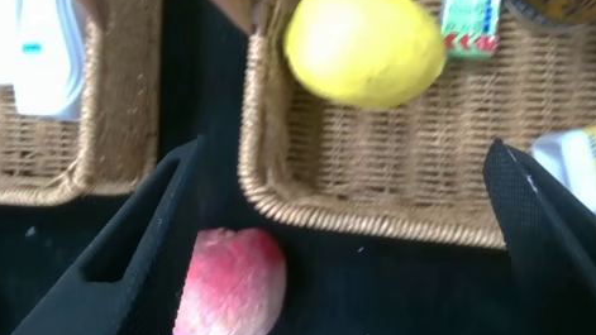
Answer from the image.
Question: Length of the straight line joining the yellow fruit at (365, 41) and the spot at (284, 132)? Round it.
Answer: 0.07 m

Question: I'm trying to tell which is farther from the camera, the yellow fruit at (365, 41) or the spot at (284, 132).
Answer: The spot at (284, 132)

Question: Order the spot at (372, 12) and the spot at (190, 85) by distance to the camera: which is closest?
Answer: The spot at (372, 12)

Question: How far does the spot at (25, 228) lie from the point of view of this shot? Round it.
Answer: 0.29 m

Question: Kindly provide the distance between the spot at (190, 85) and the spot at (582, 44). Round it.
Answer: 0.23 m

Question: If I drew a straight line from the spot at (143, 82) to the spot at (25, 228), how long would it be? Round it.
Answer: 0.14 m

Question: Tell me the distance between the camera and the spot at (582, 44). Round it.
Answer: 0.22 m

